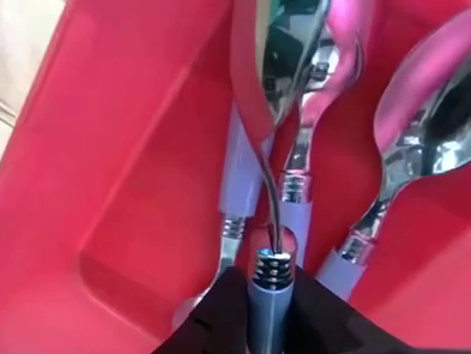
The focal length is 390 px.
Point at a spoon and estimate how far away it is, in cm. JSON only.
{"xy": [463, 83], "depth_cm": 9.9}
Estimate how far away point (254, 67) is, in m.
0.100
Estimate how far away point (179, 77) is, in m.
0.133
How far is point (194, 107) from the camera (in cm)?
13.6
